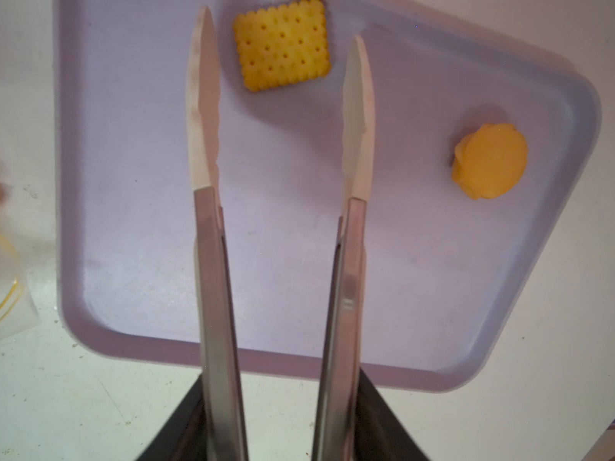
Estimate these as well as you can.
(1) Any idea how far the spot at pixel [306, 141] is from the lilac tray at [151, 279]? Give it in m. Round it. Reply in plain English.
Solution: Measured in 3D, the distance from the spot at pixel [306, 141] to the lilac tray at [151, 279] is 0.13 m.
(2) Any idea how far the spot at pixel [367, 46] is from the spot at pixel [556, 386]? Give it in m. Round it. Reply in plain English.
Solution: Measured in 3D, the distance from the spot at pixel [367, 46] to the spot at pixel [556, 386] is 0.34 m.
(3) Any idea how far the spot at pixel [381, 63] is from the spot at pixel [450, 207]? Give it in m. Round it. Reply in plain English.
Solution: Measured in 3D, the distance from the spot at pixel [381, 63] to the spot at pixel [450, 207] is 0.10 m.
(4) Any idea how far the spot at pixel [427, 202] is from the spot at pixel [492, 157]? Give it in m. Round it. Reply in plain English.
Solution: Measured in 3D, the distance from the spot at pixel [427, 202] to the spot at pixel [492, 157] is 0.04 m.
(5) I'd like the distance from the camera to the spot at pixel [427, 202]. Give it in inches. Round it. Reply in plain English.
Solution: The camera sees the spot at pixel [427, 202] at a depth of 7 in.
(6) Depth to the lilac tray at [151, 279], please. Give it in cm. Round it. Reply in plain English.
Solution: The camera sees the lilac tray at [151, 279] at a depth of 16 cm.
